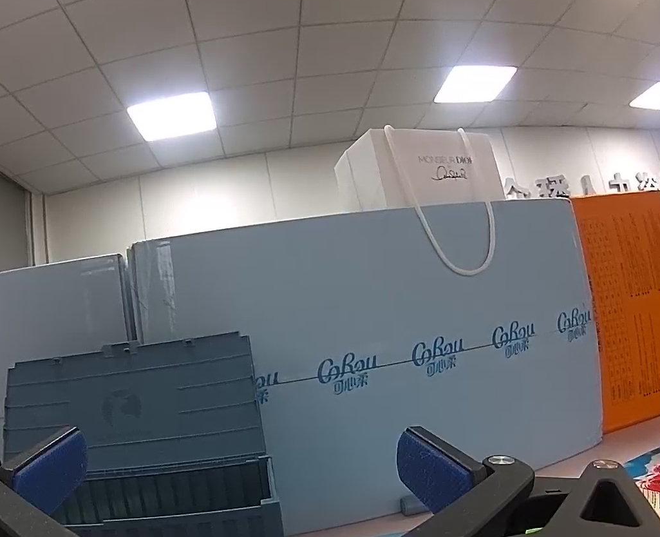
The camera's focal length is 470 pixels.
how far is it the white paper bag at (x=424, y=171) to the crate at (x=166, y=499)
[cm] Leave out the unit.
38.3

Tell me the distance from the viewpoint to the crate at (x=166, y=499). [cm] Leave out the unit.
29.0

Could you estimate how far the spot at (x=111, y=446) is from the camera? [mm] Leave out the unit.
301

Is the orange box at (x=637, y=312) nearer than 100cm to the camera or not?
yep

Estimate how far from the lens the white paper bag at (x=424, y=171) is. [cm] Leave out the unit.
48.3

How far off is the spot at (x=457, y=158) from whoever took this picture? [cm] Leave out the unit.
50.2

